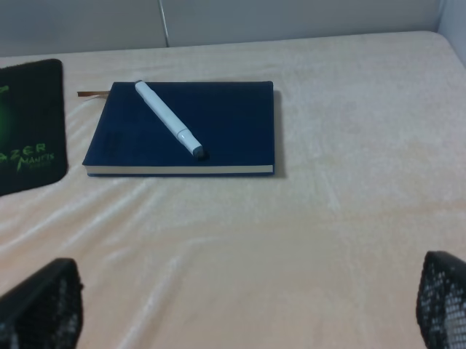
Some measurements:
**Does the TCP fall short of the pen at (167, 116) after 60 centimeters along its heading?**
no

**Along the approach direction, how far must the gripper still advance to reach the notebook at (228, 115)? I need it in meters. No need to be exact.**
That'd be 0.42 meters.

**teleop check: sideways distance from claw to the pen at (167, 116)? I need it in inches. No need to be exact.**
Just about 3 inches to the left.

